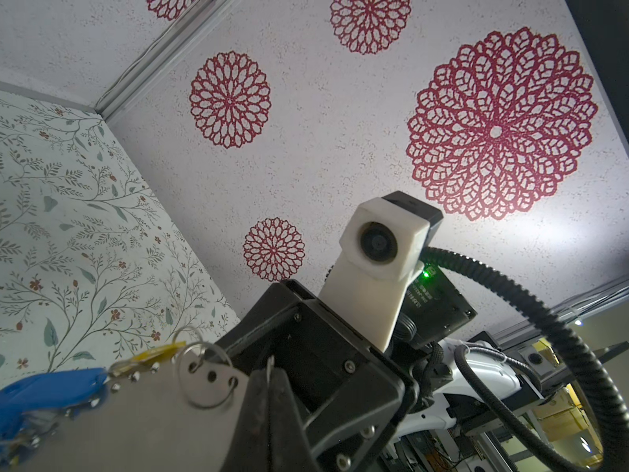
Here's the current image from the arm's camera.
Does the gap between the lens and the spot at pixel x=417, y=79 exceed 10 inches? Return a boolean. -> true
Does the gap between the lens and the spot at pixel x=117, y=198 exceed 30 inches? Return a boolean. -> false
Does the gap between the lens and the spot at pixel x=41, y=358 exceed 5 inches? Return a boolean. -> true
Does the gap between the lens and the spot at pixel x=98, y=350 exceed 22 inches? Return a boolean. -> false
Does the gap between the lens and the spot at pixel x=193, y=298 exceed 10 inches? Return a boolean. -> true
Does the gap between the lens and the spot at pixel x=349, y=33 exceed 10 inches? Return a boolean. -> true
